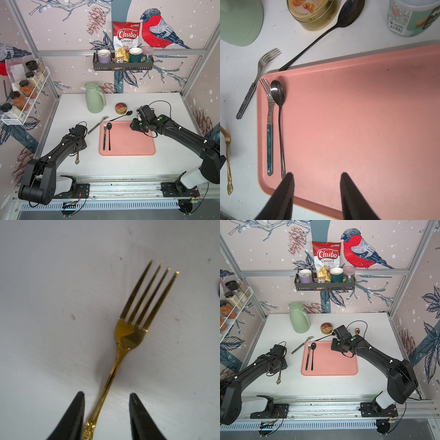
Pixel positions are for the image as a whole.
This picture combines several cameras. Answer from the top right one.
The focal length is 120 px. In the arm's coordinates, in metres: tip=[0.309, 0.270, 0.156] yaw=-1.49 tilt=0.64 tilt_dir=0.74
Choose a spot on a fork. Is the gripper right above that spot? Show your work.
Fork: pixel (269, 133)
Spot straight below the gripper: (349, 141)
Gap right in the picture: about -0.186 m
Gap up in the picture: about 0.001 m
Picture right, in the arm's axes = (cos(yaw), sin(yaw)) = (cos(-1.49), sin(-1.49)) = (0.081, -0.997)
Picture up, in the arm's axes = (-sin(yaw), cos(yaw)) = (0.997, 0.081)
Move = gap right * picture right + gap up * picture up = -0.186 * (0.081, -0.997) + 0.001 * (0.997, 0.081) = (-0.014, 0.186) m
Target = tip + move = (0.309, 0.270) + (-0.014, 0.186) = (0.295, 0.456) m
Distance to move = sqrt((-0.014)^2 + 0.186^2) = 0.187 m
Lined up (within 0.02 m)? 0.187 >= 0.02, so no
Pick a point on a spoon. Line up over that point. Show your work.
Spoon: pixel (277, 93)
Spot straight below the gripper: (349, 141)
Gap right in the picture: about -0.156 m
Gap up in the picture: about 0.087 m
Picture right, in the arm's axes = (cos(yaw), sin(yaw)) = (cos(-1.49), sin(-1.49)) = (0.081, -0.997)
Picture up, in the arm's axes = (-sin(yaw), cos(yaw)) = (0.997, 0.081)
Move = gap right * picture right + gap up * picture up = -0.156 * (0.081, -0.997) + 0.087 * (0.997, 0.081) = (0.074, 0.163) m
Target = tip + move = (0.309, 0.270) + (0.074, 0.163) = (0.383, 0.433) m
Distance to move = sqrt(0.074^2 + 0.163^2) = 0.179 m
Already lined up (within 0.02 m)? 0.179 >= 0.02, so no
